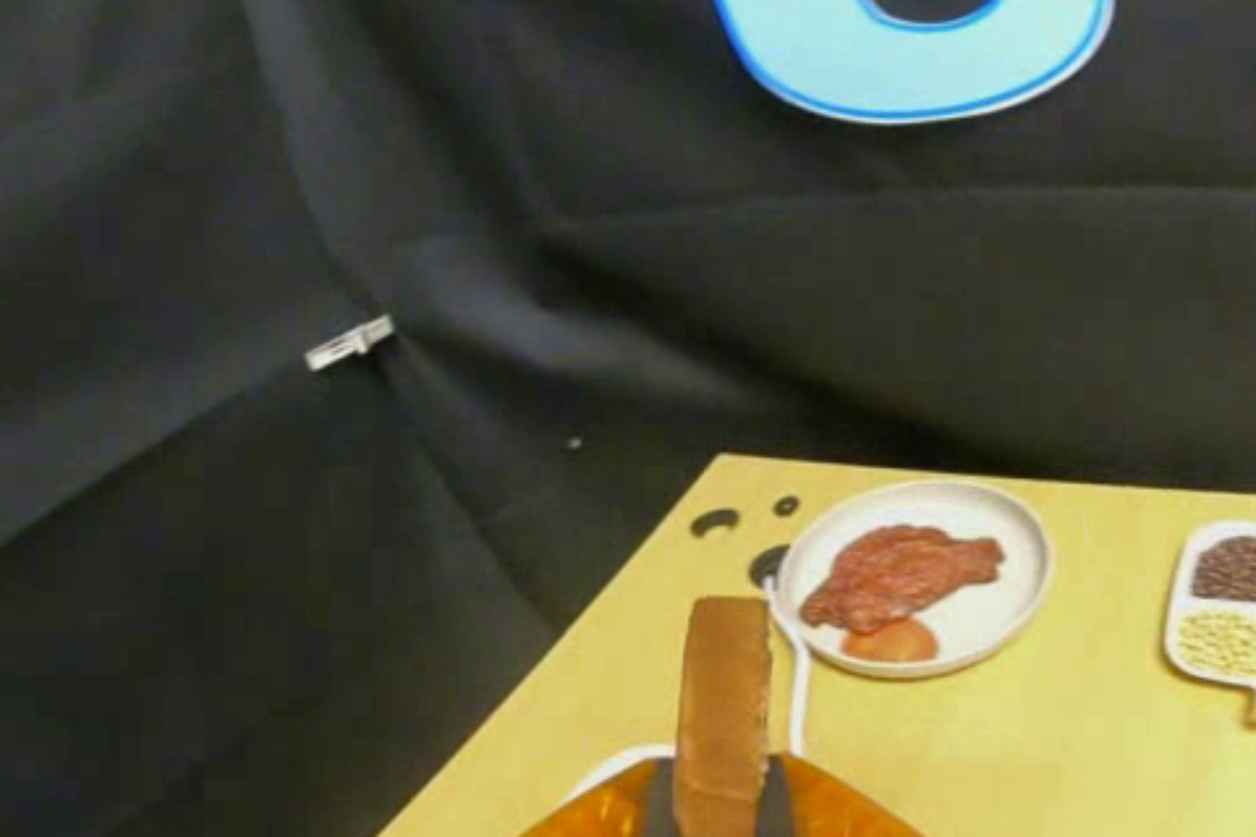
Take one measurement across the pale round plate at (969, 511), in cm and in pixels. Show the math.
True span ≈ 20.5 cm
Edge pixels: (775, 578), (1047, 578)
Span in the image = 1047 - 775 = 272 px
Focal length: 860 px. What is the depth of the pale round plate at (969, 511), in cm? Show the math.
Depth = focal length × true span / span in the image = 860 × 20.5 / 272 = 64.8 cm
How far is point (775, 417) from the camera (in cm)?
87.8
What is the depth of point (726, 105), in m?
0.654
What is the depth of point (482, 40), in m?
0.697
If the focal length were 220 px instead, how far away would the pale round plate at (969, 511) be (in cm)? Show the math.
Depth = focal length × true span / span in the image = 220 × 20.5 / 272 = 16.6 cm
